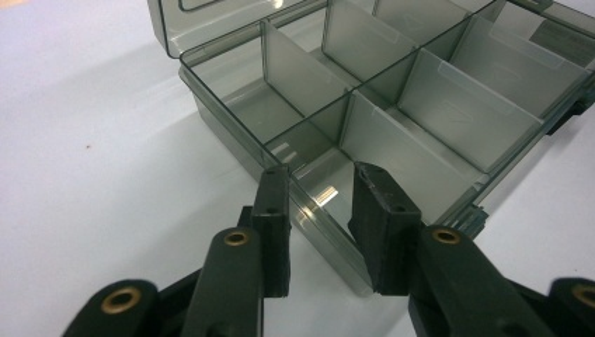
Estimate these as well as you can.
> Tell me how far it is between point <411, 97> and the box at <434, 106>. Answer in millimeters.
13 millimeters
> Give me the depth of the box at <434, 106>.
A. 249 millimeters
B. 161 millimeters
B
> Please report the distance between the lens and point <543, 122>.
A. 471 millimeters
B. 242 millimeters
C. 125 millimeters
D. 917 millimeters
C
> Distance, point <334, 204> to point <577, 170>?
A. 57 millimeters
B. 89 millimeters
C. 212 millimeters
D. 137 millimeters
D
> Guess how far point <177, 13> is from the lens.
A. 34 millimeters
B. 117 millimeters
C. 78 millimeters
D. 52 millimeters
B
